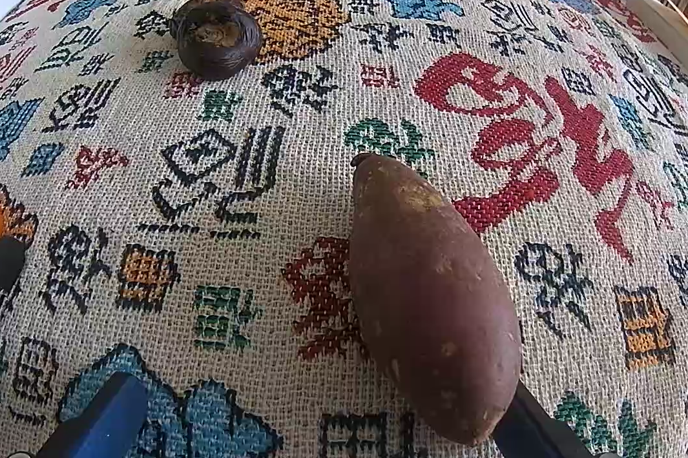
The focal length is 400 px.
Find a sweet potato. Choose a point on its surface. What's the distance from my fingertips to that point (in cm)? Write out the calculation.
Where the fingertips would meet: at (315, 372), depth ≈ 12.9 cm
Sweet potato: at (429, 297), depth ≈ 8.6 cm
Forward = object depth − fingertip depth = 8.6 − 12.9 = -4.3 cm
Right of the fingertips ≈ 2.5 cm
Down from the fingertips ≈ -2.9 cm
Total distance = √(forward² + right² + down²) = √((-4.3)² + 2.5² + (-2.9)²) = 5.8 cm
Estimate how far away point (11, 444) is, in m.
0.095
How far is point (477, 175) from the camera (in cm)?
14.6
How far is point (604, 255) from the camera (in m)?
0.128
